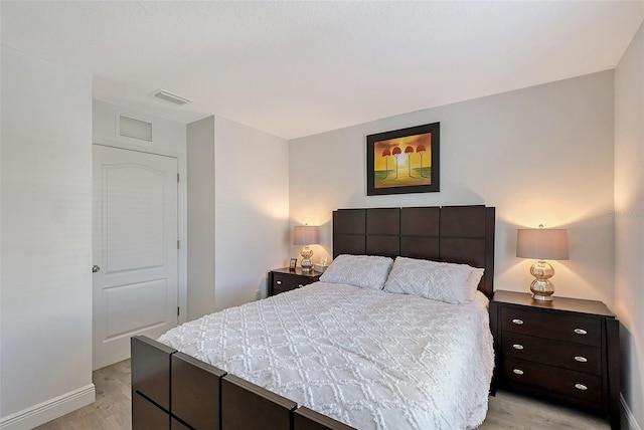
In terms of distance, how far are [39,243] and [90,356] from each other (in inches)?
37.4

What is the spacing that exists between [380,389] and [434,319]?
95 cm

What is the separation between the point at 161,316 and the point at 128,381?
0.81m

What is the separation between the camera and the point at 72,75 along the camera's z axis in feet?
7.47

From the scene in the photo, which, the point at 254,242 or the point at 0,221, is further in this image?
the point at 254,242

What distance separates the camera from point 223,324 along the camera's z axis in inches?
74.1

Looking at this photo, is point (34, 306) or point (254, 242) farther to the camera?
point (254, 242)

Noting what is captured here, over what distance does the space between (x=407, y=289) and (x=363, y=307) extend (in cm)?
60

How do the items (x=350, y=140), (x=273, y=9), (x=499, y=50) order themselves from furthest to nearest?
(x=350, y=140)
(x=499, y=50)
(x=273, y=9)

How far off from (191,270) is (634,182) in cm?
393

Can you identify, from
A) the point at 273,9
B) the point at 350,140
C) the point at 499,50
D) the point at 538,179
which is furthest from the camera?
the point at 350,140

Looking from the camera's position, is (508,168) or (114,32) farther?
(508,168)

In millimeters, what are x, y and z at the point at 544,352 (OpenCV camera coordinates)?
(1625, 1002, 2197)

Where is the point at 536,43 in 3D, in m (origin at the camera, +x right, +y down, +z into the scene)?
(1.41, -1.12, 1.97)

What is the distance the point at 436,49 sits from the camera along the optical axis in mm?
2035

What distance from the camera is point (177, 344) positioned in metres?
1.63

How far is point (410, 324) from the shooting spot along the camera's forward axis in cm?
189

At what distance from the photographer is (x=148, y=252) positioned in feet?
10.6

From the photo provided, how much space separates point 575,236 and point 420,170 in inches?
55.6

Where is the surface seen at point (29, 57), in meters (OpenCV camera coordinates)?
(-2.01, -1.09, 2.08)

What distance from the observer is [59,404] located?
216 centimetres

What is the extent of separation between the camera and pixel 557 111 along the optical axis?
2506mm

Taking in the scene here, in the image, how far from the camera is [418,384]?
1201 mm
